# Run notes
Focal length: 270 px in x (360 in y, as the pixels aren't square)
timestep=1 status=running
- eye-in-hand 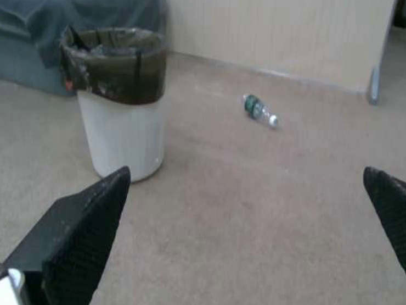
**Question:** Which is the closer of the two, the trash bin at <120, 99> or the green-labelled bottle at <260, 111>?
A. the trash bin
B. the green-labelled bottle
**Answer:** A. the trash bin

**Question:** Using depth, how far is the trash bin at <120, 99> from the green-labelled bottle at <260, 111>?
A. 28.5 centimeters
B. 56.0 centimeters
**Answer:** B. 56.0 centimeters

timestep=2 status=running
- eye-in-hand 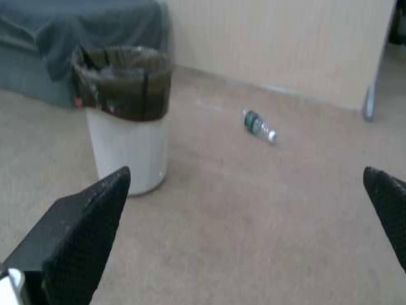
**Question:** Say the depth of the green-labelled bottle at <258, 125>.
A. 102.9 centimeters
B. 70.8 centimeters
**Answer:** A. 102.9 centimeters

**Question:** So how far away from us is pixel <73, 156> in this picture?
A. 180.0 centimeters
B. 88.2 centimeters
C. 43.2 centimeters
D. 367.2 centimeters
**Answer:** B. 88.2 centimeters

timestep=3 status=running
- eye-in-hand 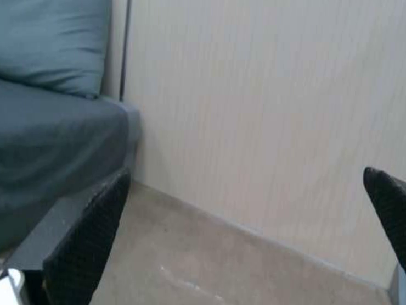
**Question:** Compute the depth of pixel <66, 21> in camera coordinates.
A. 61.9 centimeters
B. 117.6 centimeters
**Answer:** B. 117.6 centimeters

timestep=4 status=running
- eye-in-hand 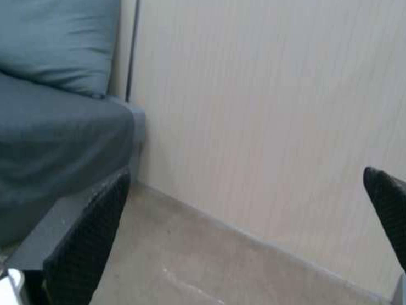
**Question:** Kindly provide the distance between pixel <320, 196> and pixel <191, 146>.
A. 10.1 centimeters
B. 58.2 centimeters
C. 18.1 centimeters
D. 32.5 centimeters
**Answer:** B. 58.2 centimeters

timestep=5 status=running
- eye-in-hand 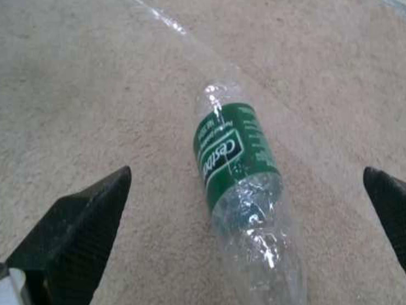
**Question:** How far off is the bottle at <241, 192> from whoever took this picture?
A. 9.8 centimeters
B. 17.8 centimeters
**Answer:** B. 17.8 centimeters

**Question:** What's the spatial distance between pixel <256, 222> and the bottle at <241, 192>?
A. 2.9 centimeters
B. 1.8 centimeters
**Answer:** B. 1.8 centimeters

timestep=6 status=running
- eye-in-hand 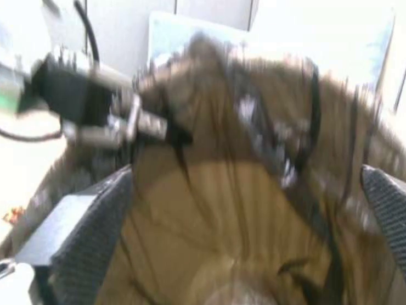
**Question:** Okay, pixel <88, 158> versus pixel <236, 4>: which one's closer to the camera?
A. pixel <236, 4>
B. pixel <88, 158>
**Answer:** B. pixel <88, 158>

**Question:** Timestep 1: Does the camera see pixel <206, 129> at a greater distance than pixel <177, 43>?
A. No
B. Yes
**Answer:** A. No

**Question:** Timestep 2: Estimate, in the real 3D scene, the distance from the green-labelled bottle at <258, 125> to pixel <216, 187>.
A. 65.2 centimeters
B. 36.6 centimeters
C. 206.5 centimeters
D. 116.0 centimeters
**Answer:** B. 36.6 centimeters

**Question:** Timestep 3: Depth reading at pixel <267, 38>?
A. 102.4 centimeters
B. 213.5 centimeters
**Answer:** A. 102.4 centimeters

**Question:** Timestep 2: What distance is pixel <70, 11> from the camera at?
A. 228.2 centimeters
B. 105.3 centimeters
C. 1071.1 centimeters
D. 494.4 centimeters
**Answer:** B. 105.3 centimeters

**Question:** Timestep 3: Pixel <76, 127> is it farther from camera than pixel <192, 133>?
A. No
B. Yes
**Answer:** A. No

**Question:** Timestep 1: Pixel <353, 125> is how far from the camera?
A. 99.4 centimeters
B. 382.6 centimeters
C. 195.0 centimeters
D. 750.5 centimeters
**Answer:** A. 99.4 centimeters

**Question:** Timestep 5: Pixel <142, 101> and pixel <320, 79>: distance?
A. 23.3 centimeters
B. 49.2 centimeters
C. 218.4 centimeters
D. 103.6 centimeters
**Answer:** A. 23.3 centimeters

